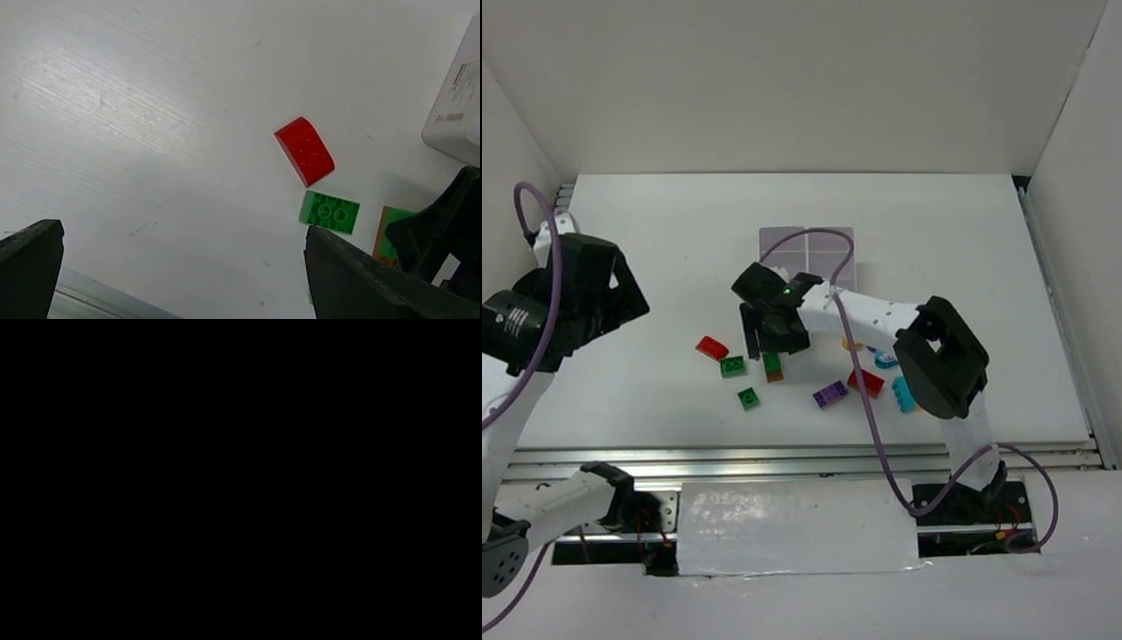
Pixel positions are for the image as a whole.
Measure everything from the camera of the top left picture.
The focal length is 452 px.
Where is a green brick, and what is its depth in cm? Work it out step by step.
Pixel: (328, 211)
Edge pixels: (303, 205), (355, 220)
Apparent span = √((355 - 303)² + (220 - 205)²) = 54 px
Physical span ≈ 5.2 cm
Distance from the camera = focal length · physical span / apparent span = 452 · 5.2 / 54 = 43.5 cm
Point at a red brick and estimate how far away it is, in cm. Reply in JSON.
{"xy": [305, 150], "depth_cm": 42.1}
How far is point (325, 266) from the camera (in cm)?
12.5
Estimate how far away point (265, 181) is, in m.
0.435
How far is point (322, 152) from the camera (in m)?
0.423
